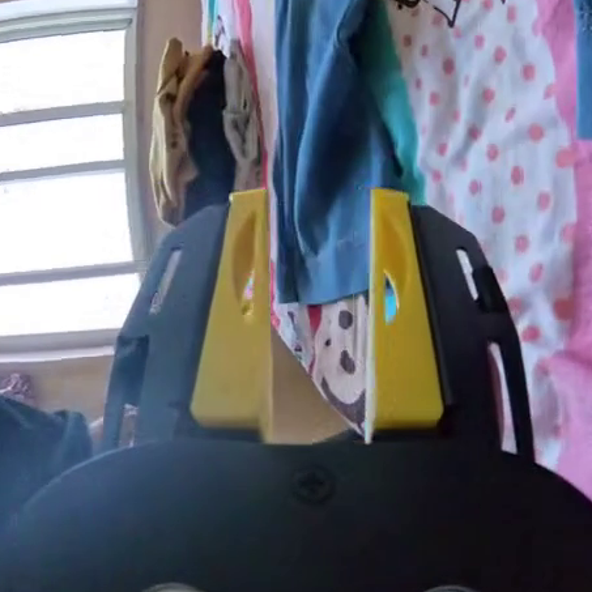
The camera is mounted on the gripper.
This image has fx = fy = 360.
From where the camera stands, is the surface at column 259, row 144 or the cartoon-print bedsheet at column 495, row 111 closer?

Going with the cartoon-print bedsheet at column 495, row 111.

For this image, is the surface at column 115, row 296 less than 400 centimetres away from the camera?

Yes.

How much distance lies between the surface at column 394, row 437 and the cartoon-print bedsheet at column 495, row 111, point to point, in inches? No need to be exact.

Around 7 inches, point to point.

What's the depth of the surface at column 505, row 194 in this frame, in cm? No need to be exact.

The camera is 16 centimetres from the surface at column 505, row 194.

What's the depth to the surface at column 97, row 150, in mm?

It's about 1572 millimetres away.

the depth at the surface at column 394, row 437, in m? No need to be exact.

Depth: 0.07 metres.

